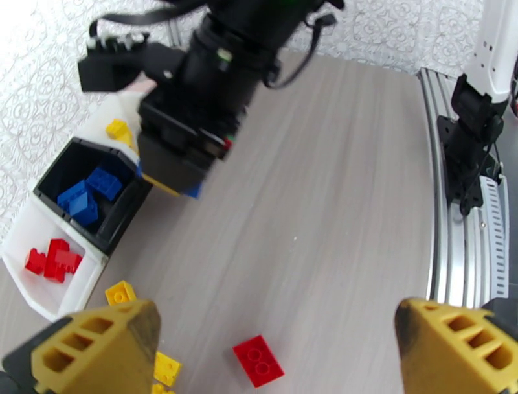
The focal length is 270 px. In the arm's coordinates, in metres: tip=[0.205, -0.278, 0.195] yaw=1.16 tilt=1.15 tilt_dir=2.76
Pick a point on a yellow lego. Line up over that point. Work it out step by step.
Yellow lego: pixel (121, 293)
Spot straight below the gripper: (286, 350)
Error right in the image ~ -0.187 m
Error up in the image ~ 0.046 m
Image right, in the arm's axes = (cos(yaw), sin(yaw)) = (cos(1.16), sin(1.16)) = (0.399, 0.917)
Image up, in the arm's axes = (-sin(yaw), cos(yaw)) = (-0.917, 0.399)
Move = error right * image right + error up * image up = -0.187 * (0.399, 0.917) + 0.046 * (-0.917, 0.399) = (-0.117, -0.153) m
Target = tip + move = (0.205, -0.278) + (-0.117, -0.153) = (0.088, -0.431) m
Length of the move = sqrt((-0.117)**2 + (-0.153)**2) = 0.193 m
Lined up before moving (within 0.02 m)? 0.193 >= 0.02, so no
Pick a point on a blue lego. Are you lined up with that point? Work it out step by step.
Blue lego: pixel (101, 181)
Spot straight below the gripper: (286, 350)
Error right in the image ~ -0.276 m
Error up in the image ~ 0.210 m
Image right, in the arm's axes = (cos(yaw), sin(yaw)) = (cos(1.16), sin(1.16)) = (0.399, 0.917)
Image up, in the arm's axes = (-sin(yaw), cos(yaw)) = (-0.917, 0.399)
Move = error right * image right + error up * image up = -0.276 * (0.399, 0.917) + 0.210 * (-0.917, 0.399) = (-0.303, -0.169) m
Target = tip + move = (0.205, -0.278) + (-0.303, -0.169) = (-0.098, -0.447) m
Length of the move = sqrt((-0.303)**2 + (-0.169)**2) = 0.347 m
Lined up (within 0.02 m)? 0.347 >= 0.02, so no
